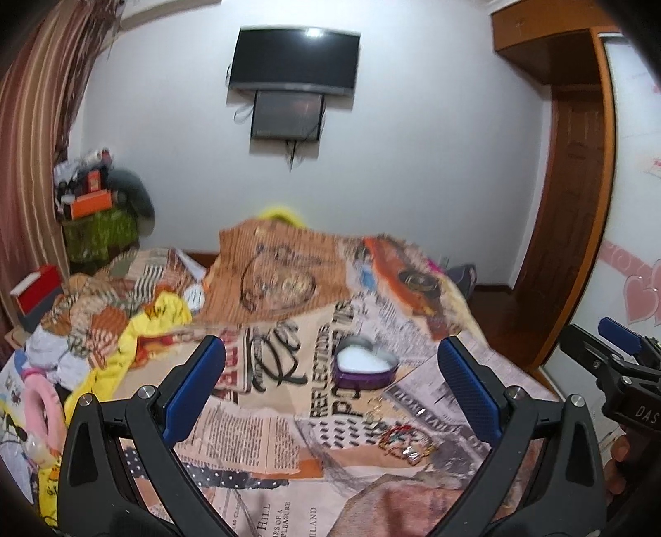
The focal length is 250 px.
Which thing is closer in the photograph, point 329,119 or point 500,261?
point 329,119

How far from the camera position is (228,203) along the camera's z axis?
4.824 feet

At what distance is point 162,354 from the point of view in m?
0.329

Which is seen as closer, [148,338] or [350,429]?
[350,429]

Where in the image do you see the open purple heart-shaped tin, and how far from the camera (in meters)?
(366, 366), 0.360 meters

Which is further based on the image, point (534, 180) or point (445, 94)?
point (534, 180)

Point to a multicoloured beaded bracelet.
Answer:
[407,444]

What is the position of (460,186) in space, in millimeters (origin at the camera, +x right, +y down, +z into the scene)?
(925, -571, 1583)

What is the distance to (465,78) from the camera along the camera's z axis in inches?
48.80

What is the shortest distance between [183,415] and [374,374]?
30.1 centimetres

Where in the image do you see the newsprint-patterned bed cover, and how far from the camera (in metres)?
(256, 430), 0.242 metres

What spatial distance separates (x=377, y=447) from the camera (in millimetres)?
231

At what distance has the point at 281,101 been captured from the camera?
119.3 centimetres

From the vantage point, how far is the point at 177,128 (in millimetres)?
1214

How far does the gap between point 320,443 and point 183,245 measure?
1681mm

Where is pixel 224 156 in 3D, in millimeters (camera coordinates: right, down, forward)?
(-649, -668, 1347)

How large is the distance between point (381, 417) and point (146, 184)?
1.829m

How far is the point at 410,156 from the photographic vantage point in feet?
4.826

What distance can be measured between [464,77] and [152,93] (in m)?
2.148

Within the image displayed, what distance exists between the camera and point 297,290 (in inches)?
27.57
